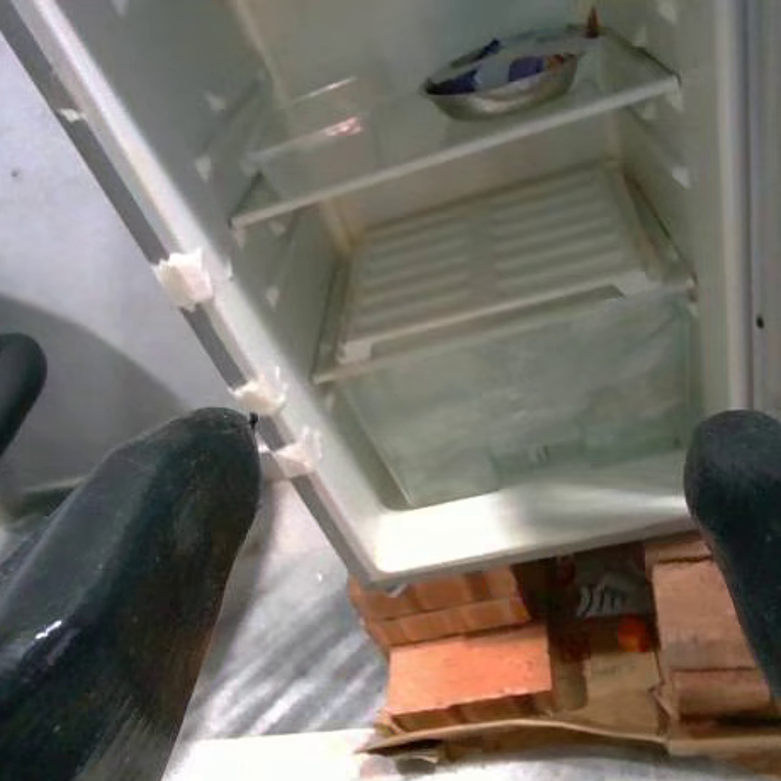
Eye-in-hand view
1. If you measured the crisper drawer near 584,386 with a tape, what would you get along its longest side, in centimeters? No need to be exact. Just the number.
34
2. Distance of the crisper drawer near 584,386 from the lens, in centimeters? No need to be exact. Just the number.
72
